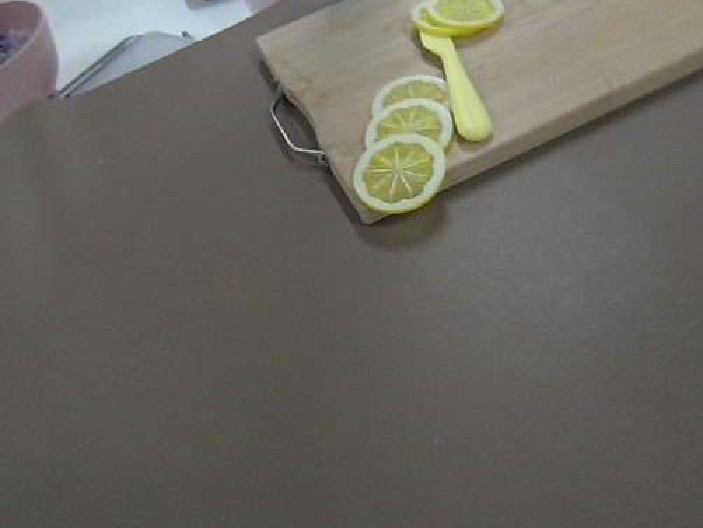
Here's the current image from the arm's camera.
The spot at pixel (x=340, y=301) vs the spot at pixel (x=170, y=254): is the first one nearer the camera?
yes
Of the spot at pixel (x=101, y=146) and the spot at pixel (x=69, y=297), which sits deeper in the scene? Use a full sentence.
Of the spot at pixel (x=101, y=146) and the spot at pixel (x=69, y=297), the more distant from the viewpoint is the spot at pixel (x=101, y=146).
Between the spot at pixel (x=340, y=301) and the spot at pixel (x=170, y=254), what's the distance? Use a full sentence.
Taking depth into account, the spot at pixel (x=340, y=301) and the spot at pixel (x=170, y=254) are 13.3 cm apart.
